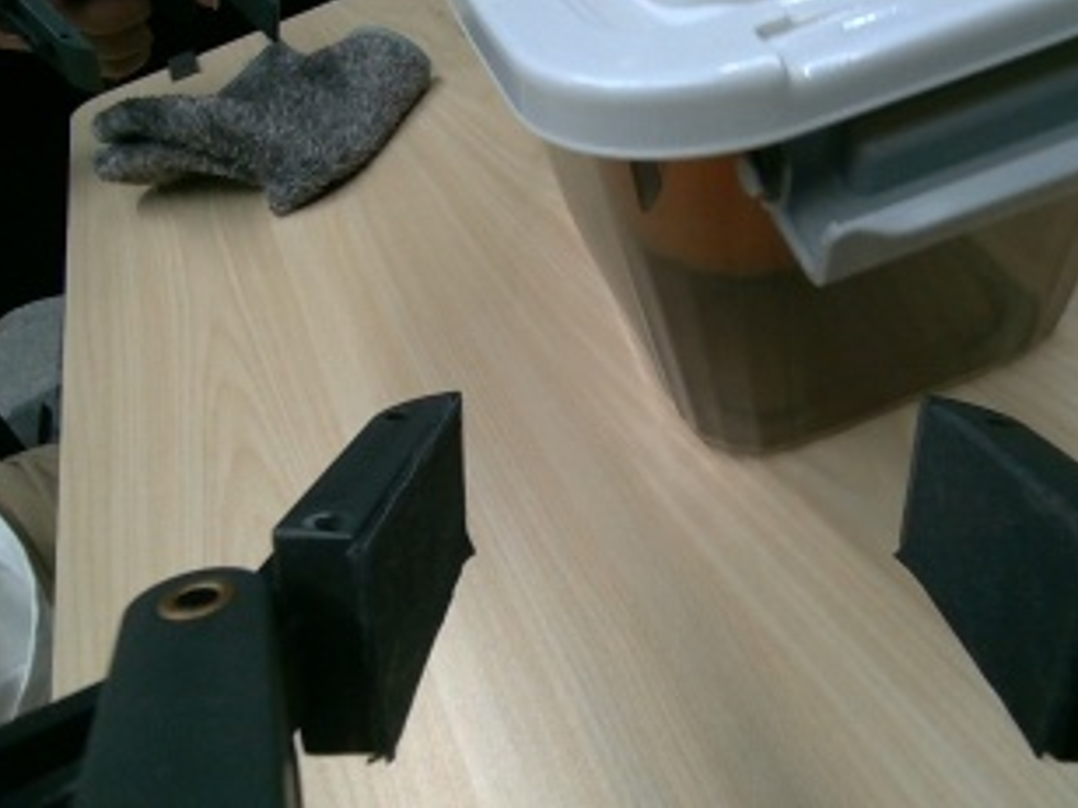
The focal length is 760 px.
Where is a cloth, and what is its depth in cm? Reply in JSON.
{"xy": [285, 110], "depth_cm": 41.7}
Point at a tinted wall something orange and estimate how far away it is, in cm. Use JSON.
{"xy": [694, 215], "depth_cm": 15.8}
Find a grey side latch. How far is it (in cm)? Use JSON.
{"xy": [1027, 141], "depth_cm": 13.4}
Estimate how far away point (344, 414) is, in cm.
28.1
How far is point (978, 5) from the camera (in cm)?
12.2
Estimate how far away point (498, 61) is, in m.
0.147
